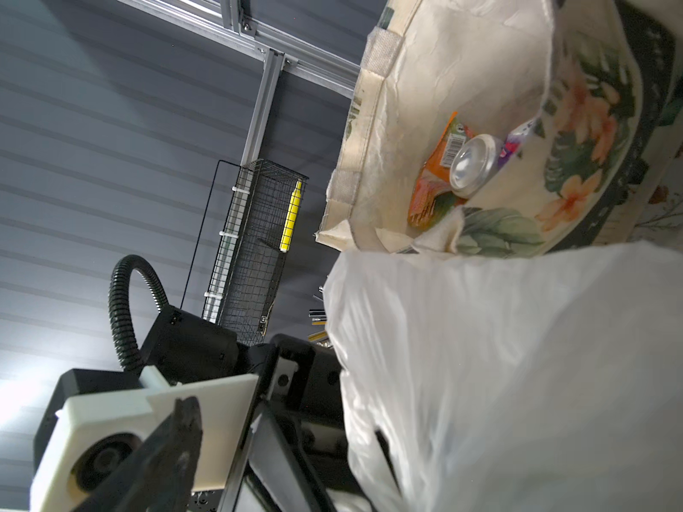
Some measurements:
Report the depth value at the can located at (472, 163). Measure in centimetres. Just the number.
28.5

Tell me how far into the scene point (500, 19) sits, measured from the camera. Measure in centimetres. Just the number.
26.6

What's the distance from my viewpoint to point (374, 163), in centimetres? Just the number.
34.1

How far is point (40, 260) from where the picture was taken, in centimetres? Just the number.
48.7

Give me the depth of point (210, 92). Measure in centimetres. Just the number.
54.9

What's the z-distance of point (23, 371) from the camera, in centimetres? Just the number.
49.8

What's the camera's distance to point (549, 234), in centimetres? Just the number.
21.3

